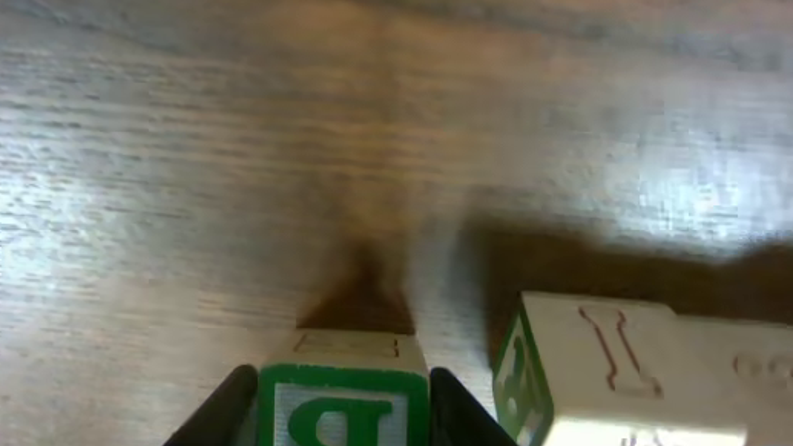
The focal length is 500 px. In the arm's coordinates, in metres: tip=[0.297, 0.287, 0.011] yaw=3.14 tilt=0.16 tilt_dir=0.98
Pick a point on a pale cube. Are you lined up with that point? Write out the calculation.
Pale cube: pixel (612, 411)
Spot straight below the gripper: (339, 392)
Gap right in the picture: about 0.045 m
Gap up in the picture: about 0.012 m, ignoring height (the point only appears below the landing spot because of the viewpoint)
Picture right, in the arm's axes = (cos(yaw), sin(yaw)) = (cos(3.14), sin(3.14)) = (-1.000, 0.002)
Picture up, in the arm's axes = (-sin(yaw), cos(yaw)) = (-0.002, -1.000)
Move = gap right * picture right + gap up * picture up = 0.045 * (-1.000, 0.002) + 0.012 * (-0.002, -1.000) = (-0.045, -0.012) m
Goal = tip + move = (0.297, 0.287) + (-0.045, -0.012) = (0.252, 0.275) m
Distance to move = sqrt((-0.045)^2 + (-0.012)^2) = 0.047 m
Lined up (within 0.02 m)? 0.047 >= 0.02, so no
